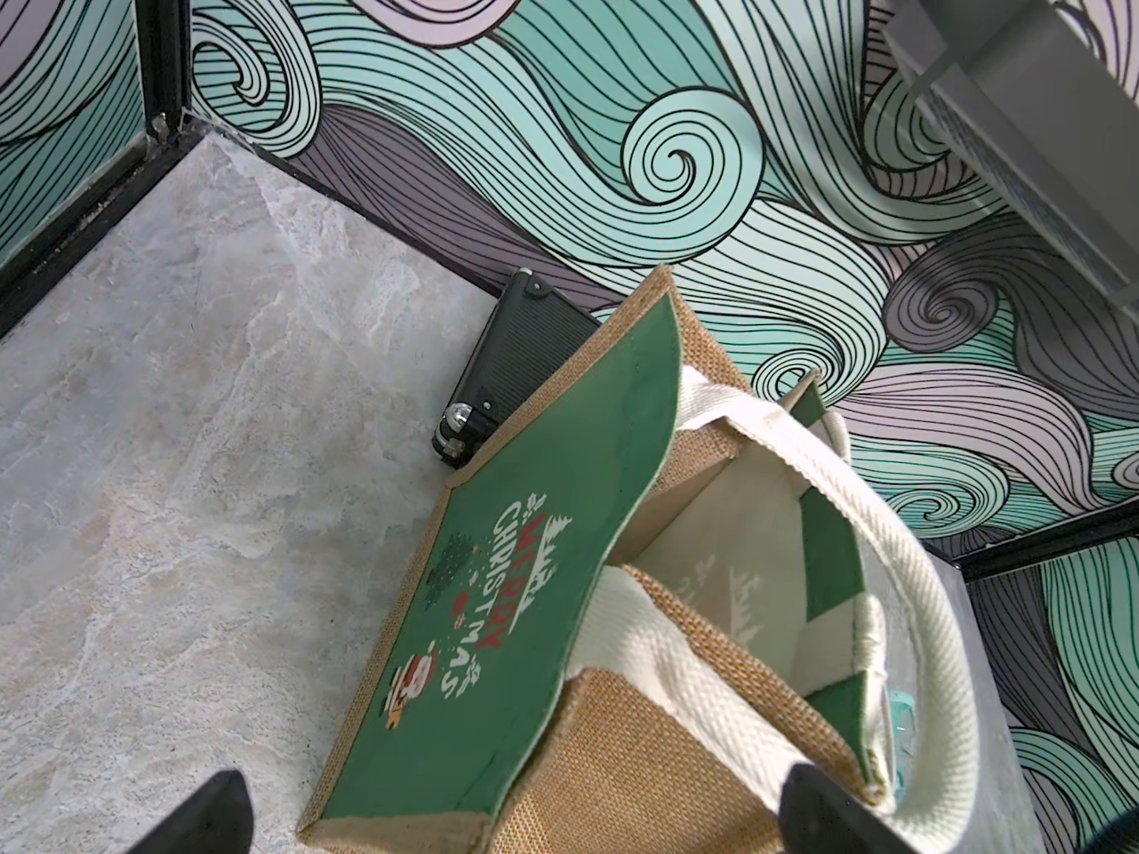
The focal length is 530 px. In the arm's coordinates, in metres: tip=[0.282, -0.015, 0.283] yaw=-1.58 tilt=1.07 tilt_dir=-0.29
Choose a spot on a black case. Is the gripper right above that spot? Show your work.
Black case: pixel (537, 330)
Where the gripper would land: (297, 806)
Error right in the picture ≈ 0.131 m
Error up in the picture ≈ 0.358 m
Picture right, in the arm's axes = (cos(yaw), sin(yaw)) = (cos(-1.58), sin(-1.58)) = (-0.009, -1.000)
Picture up, in the arm's axes = (-sin(yaw), cos(yaw)) = (1.000, -0.009)
Move = error right × picture right + error up × picture up = 0.131 × (-0.009, -1.000) + 0.358 × (1.000, -0.009) = (0.357, -0.134) m
Goal = tip + move = (0.282, -0.015) + (0.357, -0.134) = (0.639, -0.149) m
Length of the move = √(0.357² + (-0.134)²) = 0.381 m
Lined up (within 0.02 m)? 0.381 ≥ 0.02, so no
